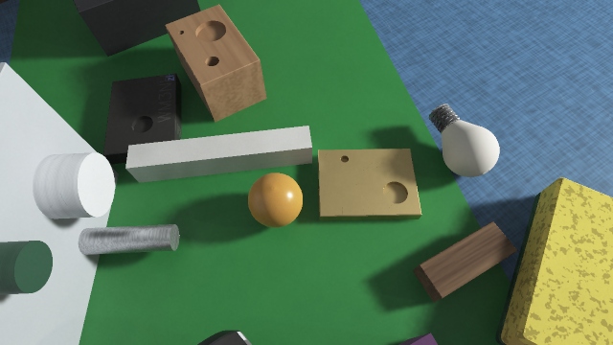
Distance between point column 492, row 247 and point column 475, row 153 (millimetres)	59
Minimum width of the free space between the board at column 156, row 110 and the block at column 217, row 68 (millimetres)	8
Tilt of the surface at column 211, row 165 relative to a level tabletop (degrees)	90
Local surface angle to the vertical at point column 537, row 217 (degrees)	1
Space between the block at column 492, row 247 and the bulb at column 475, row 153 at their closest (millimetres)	32
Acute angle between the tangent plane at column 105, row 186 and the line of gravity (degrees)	0
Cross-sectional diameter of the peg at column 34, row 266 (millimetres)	22
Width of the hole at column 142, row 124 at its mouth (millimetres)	16
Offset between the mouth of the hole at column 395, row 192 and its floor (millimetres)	4
